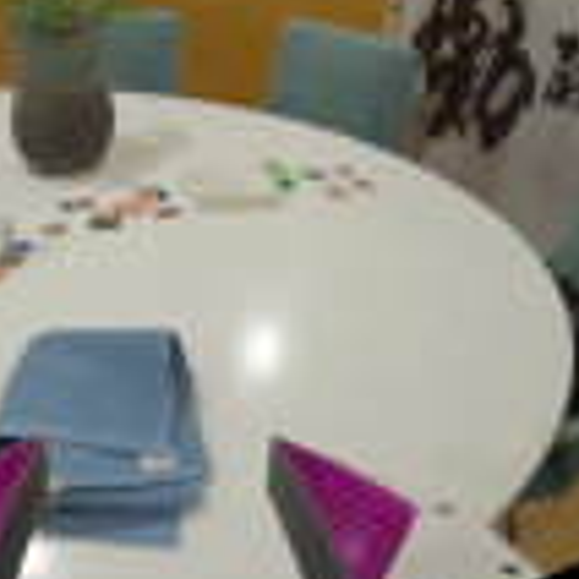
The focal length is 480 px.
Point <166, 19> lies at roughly 1.484m from the camera.
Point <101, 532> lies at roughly 0.330m from the camera.
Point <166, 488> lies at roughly 0.368m from the camera.
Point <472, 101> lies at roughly 1.561m from the camera.
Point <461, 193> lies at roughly 0.999m from the camera.
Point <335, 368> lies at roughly 0.540m from the camera.
